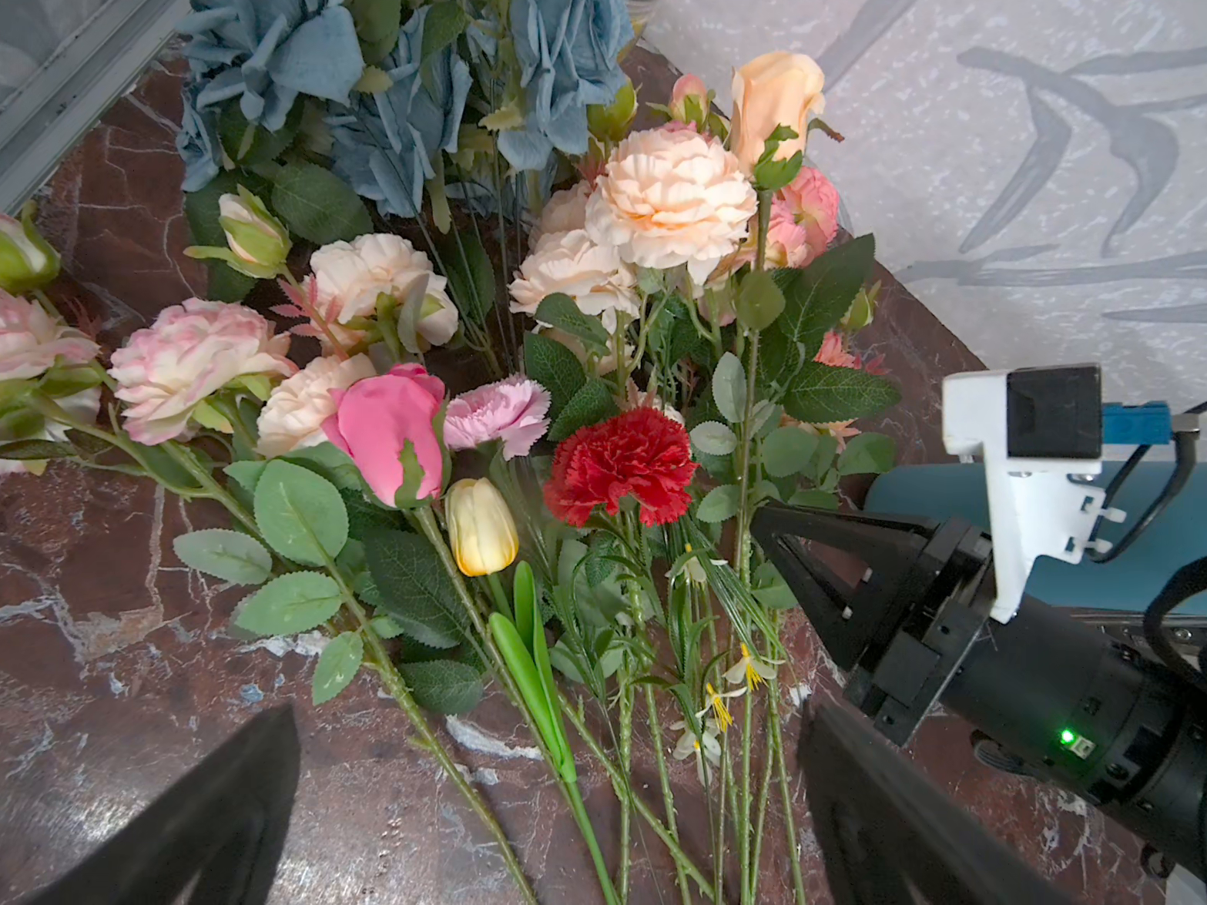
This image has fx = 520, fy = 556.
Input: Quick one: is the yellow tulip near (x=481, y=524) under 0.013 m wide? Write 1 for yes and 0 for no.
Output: 0
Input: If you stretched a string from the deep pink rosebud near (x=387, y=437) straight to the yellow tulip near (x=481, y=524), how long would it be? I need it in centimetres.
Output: Close to 5.5 cm.
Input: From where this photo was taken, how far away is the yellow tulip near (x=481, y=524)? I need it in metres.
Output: I'd estimate 0.237 m.
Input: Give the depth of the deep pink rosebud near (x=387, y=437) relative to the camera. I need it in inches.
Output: Estimated at 8.7 in.
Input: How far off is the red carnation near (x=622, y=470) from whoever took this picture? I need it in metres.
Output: I'd say 0.232 m.
